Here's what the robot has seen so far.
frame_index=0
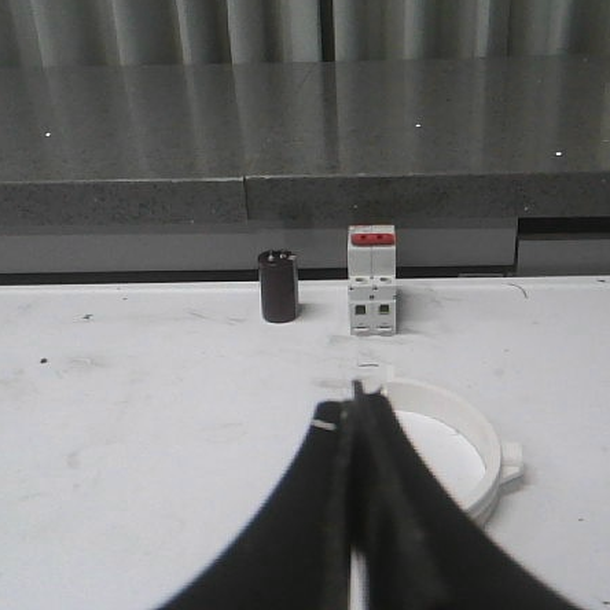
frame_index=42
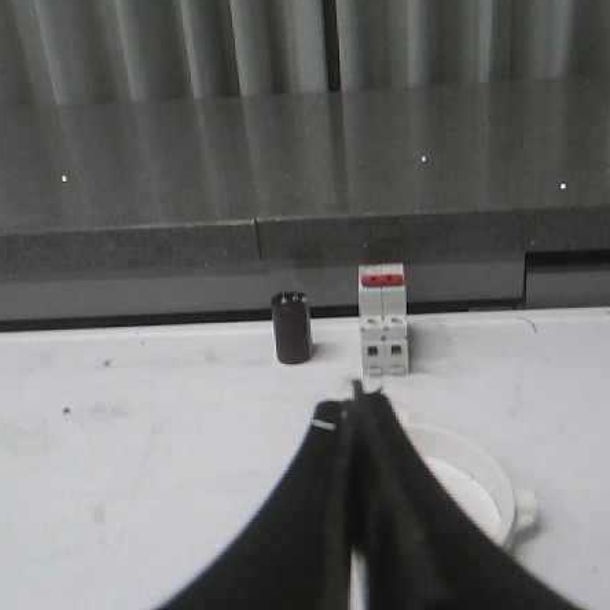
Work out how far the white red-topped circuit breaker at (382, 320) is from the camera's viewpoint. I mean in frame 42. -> 50.5 centimeters.
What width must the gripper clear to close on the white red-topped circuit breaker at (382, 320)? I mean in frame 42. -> 3.4 centimeters.
